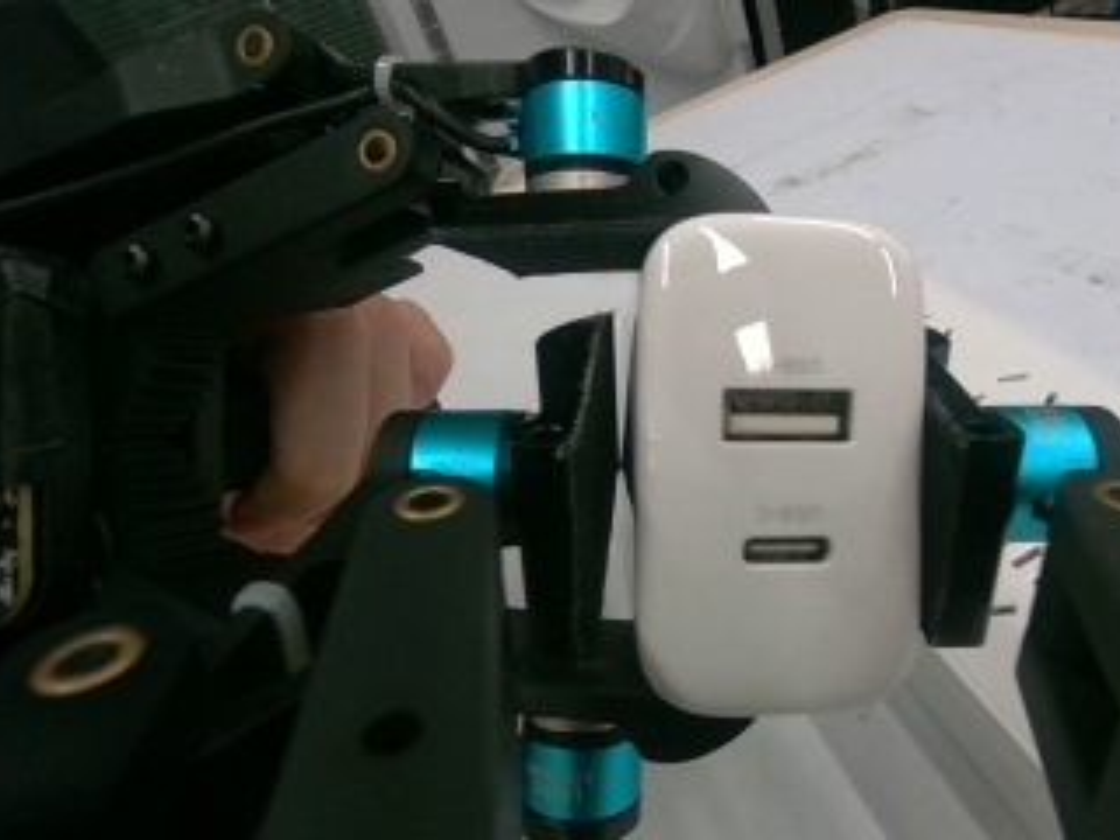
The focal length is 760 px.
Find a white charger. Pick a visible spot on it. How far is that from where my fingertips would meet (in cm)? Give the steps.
Where the fingertips would meet: pixel (734, 463), depth ~ 11.2 cm
White charger: pixel (782, 341), depth ~ 8.4 cm
Ahead = object depth - fingertip depth = 8.4 - 11.2 = -2.8 cm
Right of the fingertips ~ 0.3 cm
Down from the fingertips ~ -1.5 cm
Straight-line distance = sqrt(ahead**2 + right**2 + down**2) = sqrt((-2.8)**2 + 0.3**2 + (-1.5)**2) = 3.2 cm
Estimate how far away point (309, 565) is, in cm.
7.3
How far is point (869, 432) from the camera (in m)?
0.085
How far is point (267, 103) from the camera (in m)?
0.095
